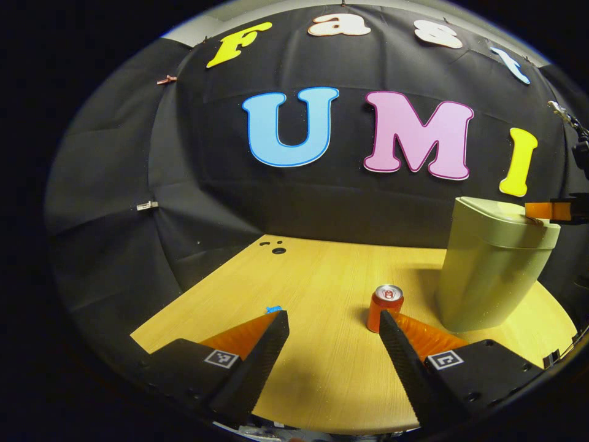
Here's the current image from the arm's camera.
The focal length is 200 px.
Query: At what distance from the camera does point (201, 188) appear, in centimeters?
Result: Maybe 81.2 centimeters.
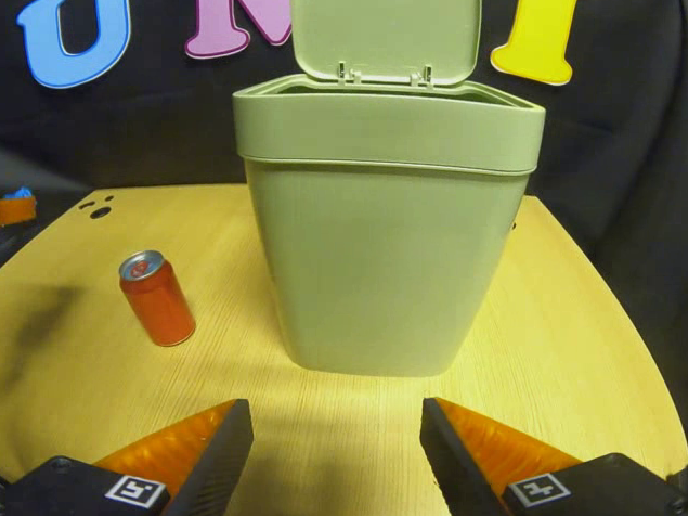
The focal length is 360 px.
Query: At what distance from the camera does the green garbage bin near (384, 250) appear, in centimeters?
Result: Maybe 23.3 centimeters.
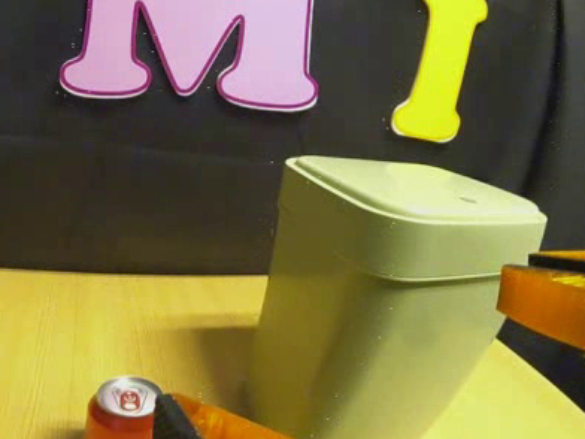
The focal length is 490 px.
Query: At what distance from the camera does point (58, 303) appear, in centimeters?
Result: Maybe 58.8 centimeters.
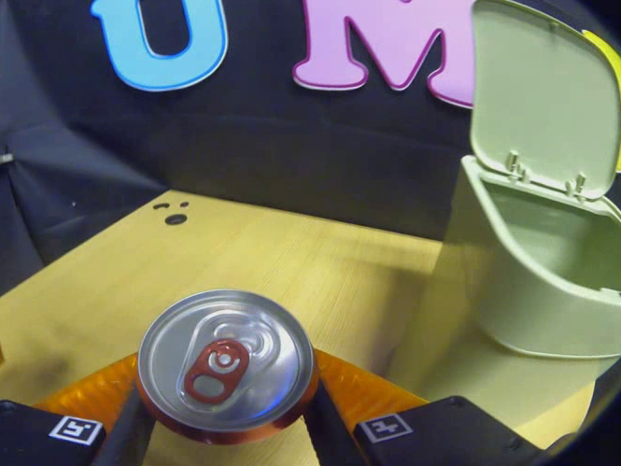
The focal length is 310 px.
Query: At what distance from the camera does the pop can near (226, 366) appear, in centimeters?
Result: Maybe 7.7 centimeters.
